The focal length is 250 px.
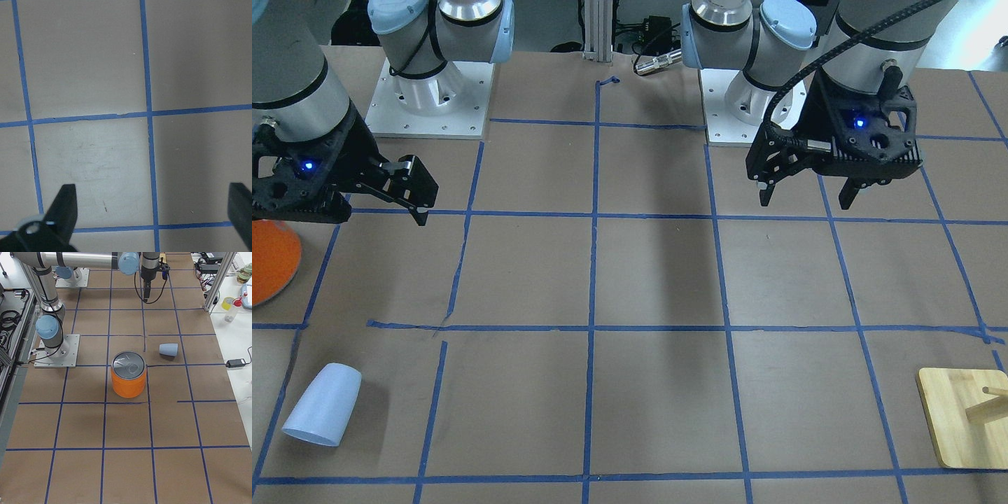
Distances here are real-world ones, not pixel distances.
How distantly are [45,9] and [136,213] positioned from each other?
0.434 metres

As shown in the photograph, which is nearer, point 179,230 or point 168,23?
point 168,23

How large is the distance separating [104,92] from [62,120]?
4.03 inches

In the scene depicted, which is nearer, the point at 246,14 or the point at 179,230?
the point at 246,14

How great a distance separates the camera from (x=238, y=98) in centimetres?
46.9

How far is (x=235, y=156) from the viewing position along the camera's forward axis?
48.6 centimetres

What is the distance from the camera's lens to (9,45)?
48.8 centimetres

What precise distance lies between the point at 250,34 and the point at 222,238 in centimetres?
40.1

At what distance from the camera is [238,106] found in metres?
0.472

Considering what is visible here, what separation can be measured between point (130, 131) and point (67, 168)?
5.93 inches

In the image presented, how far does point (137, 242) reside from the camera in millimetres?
530

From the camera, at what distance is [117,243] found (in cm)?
53.4

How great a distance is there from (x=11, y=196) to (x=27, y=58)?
284mm

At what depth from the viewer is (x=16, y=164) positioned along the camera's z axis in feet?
1.719

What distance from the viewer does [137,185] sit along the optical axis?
51.0 cm

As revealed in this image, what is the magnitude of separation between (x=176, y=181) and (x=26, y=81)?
35.3cm

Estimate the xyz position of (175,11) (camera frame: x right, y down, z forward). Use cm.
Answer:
(9.0, -20.7, 45.5)

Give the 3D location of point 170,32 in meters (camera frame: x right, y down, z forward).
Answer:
(0.081, -0.171, 0.461)

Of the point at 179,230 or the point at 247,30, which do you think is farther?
the point at 179,230

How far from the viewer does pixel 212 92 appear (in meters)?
0.471

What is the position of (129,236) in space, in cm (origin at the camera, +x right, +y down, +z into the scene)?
(0.7, 23.2, 52.9)
